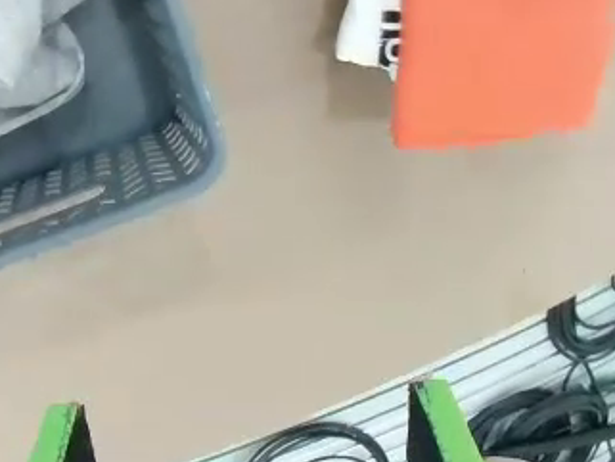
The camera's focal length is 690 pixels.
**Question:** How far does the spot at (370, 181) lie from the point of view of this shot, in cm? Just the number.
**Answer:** 52.0

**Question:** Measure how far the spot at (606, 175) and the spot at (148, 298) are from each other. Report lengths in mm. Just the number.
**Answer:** 409

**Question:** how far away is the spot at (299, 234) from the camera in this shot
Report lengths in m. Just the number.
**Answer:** 0.518

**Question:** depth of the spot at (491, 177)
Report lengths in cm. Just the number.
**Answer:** 55.0

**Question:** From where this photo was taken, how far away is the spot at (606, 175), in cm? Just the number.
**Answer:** 58.7

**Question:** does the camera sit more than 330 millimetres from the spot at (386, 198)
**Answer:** Yes.

